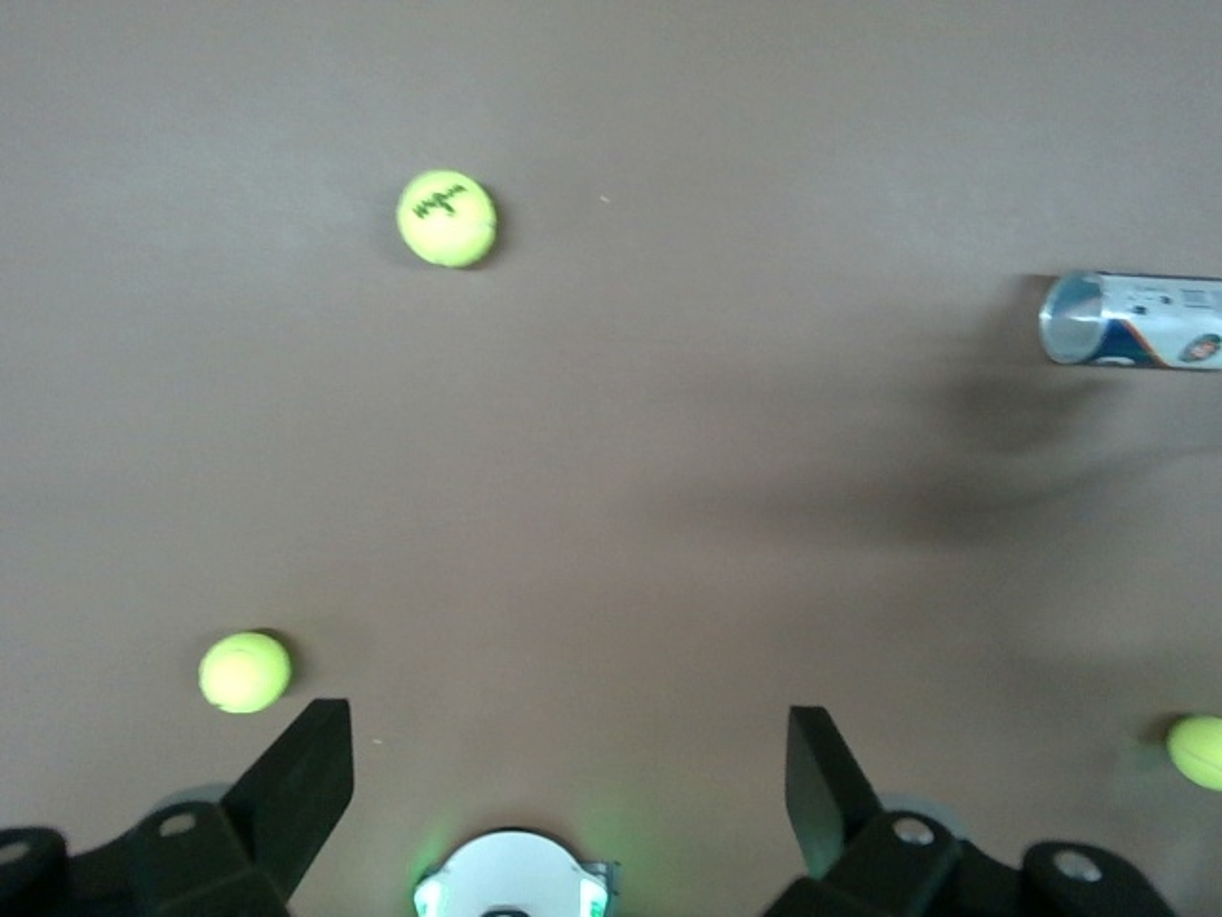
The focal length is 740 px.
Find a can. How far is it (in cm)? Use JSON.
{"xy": [1100, 316], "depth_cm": 57.5}
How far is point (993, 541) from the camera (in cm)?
68.9
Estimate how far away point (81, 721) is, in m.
0.67
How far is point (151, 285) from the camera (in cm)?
58.6
